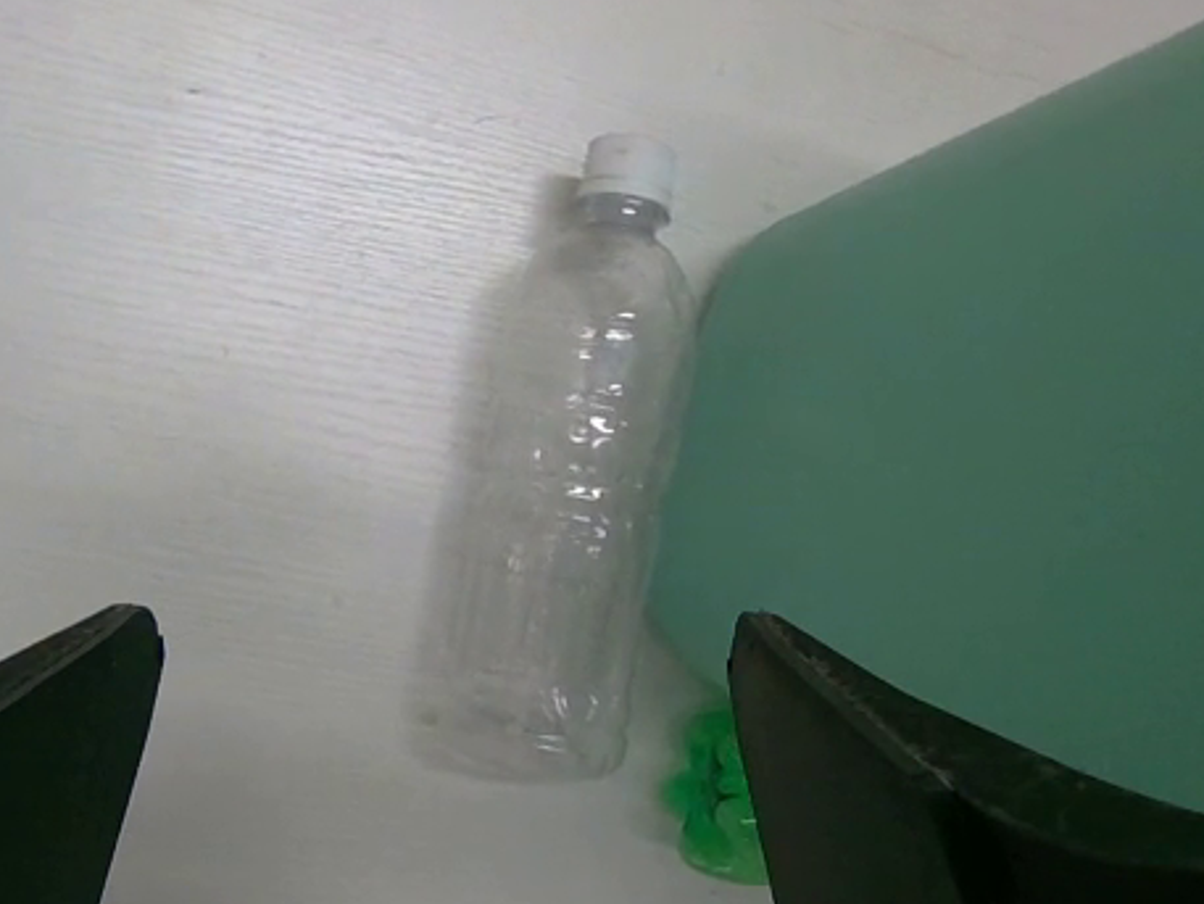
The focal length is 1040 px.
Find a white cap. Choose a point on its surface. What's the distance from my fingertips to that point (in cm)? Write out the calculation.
Where the fingertips would meet: pixel (438, 632), depth ≈ 14.9 cm
White cap: pixel (633, 164), depth ≈ 32.7 cm
Ahead = object depth − fingertip depth = 32.7 − 14.9 = 17.8 cm
Right of the fingertips ≈ 5.5 cm
Down from the fingertips ≈ -12.8 cm
Straight-line distance = √(ahead² + right² + down²) = √(17.8² + 5.5² + (-12.8)²) = 22.6 cm
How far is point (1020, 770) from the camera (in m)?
0.087
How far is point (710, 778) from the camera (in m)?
0.374
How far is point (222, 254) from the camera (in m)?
0.343
